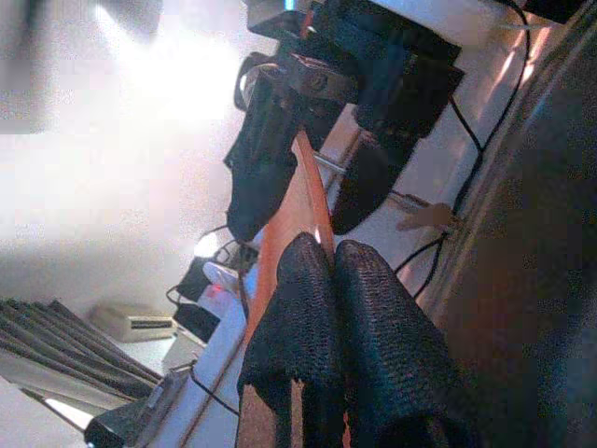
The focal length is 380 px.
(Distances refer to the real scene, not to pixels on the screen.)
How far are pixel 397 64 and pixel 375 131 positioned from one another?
27 mm

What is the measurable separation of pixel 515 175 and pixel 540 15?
23.4cm

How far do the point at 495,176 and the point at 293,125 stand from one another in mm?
430

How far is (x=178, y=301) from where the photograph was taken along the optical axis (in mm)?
642

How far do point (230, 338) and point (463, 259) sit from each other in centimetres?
33.3

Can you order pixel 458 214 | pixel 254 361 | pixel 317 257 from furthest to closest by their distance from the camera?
pixel 458 214 → pixel 317 257 → pixel 254 361

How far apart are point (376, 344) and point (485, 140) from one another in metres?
0.619

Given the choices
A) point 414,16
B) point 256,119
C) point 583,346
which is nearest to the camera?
point 414,16

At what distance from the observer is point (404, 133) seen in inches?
5.69

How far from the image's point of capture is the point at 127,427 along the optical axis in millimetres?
591

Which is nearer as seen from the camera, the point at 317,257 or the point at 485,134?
the point at 317,257

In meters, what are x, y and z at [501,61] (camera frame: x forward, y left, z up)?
(0.638, -0.340, 0.283)

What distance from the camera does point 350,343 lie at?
0.218 feet

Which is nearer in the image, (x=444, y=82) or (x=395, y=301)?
(x=395, y=301)

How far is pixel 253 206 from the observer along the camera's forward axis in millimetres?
181

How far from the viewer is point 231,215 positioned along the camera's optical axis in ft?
0.636

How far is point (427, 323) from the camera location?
0.067m

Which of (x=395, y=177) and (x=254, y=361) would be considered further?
(x=395, y=177)

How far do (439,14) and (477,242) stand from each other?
1.347 feet

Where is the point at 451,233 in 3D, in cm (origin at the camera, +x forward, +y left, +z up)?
(52.1, -20.5, -1.1)

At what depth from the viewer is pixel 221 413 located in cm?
52.0

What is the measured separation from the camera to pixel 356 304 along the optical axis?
70 mm

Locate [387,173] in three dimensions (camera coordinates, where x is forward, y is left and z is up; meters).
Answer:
(0.179, -0.040, 0.025)
